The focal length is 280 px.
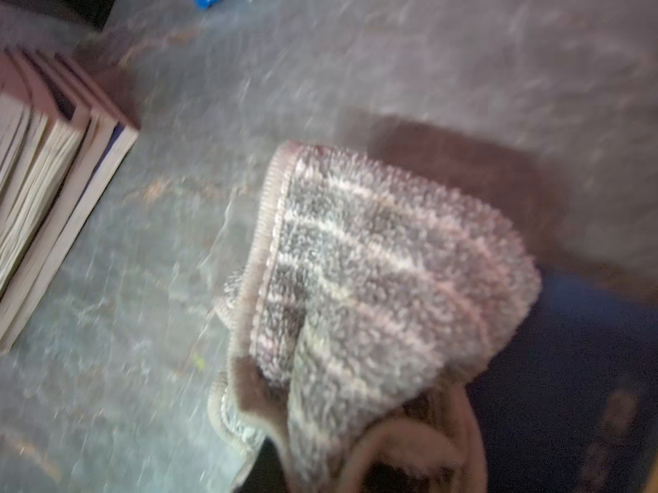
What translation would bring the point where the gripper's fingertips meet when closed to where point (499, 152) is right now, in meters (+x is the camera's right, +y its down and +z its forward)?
(0.064, -0.082, 0.007)

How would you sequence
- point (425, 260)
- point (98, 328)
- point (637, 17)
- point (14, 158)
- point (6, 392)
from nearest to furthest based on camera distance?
point (425, 260) < point (637, 17) < point (14, 158) < point (98, 328) < point (6, 392)

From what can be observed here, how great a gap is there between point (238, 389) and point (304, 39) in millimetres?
155

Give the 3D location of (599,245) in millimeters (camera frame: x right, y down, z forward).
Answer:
(86, 0, 89)

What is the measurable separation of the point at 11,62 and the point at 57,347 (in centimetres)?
17.6

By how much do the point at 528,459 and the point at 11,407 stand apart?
0.306 meters

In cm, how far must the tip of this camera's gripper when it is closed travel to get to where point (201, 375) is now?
7.7

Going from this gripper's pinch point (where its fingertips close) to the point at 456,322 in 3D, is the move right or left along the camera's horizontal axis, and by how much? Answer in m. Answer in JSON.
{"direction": "right", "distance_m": 0.027}

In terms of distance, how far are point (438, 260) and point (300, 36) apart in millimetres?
141

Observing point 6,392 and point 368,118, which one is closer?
point 368,118

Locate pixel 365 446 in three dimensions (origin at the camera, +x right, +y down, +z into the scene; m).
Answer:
(0.007, 0.037, 0.056)

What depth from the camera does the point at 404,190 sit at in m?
0.068

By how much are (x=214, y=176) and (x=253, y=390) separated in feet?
0.381

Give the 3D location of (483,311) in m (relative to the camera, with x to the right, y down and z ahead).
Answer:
(0.034, 0.013, 0.061)

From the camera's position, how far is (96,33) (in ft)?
0.738

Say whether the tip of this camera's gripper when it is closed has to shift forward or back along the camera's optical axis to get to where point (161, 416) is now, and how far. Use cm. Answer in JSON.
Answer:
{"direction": "forward", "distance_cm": 4.8}

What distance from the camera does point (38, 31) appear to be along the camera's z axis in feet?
0.880

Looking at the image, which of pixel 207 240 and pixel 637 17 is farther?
pixel 207 240

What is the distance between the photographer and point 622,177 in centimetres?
8.9

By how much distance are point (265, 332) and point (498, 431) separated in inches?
3.00

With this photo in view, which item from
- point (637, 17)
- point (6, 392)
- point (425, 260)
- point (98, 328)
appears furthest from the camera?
point (6, 392)

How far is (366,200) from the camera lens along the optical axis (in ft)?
0.231

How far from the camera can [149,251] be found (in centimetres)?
16.4

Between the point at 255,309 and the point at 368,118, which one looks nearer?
the point at 255,309

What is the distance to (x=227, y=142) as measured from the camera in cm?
15.3

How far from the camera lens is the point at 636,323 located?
7.6 cm

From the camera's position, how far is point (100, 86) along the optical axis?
8.32 inches
